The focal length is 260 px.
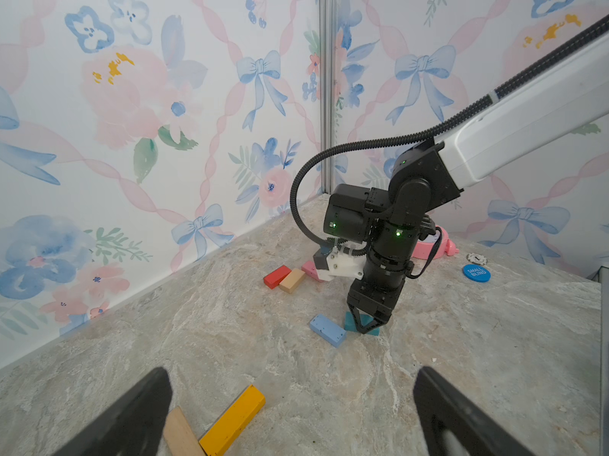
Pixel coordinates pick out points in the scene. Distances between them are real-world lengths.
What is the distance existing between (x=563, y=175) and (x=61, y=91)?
37.84 inches

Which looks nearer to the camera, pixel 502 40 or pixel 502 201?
pixel 502 40

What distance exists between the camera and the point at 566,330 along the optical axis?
1.456ft

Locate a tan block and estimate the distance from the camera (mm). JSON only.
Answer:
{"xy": [180, 433], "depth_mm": 321}

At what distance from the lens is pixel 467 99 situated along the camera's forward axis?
60.5 centimetres

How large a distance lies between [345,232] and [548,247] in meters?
0.577

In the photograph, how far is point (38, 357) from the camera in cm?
43.3

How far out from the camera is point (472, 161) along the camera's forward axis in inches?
10.59

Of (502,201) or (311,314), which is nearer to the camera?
(311,314)

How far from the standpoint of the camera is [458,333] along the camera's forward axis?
0.446m

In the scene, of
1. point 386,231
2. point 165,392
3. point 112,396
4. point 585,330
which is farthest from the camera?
point 585,330

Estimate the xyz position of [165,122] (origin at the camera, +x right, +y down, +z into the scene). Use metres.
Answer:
(-0.298, -0.211, 0.538)

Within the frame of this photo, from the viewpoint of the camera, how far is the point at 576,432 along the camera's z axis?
12.81 inches

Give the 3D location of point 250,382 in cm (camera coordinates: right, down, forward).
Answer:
(-8.4, 22.3, 38.7)

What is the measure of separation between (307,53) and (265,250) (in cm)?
55.9

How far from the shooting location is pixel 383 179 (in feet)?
2.785

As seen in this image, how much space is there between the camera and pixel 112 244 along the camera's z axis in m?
0.518

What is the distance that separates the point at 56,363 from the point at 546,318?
859mm

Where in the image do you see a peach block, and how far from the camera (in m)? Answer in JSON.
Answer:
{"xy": [292, 281], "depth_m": 0.548}

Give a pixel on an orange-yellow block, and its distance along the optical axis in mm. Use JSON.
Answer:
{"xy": [234, 419], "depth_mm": 333}
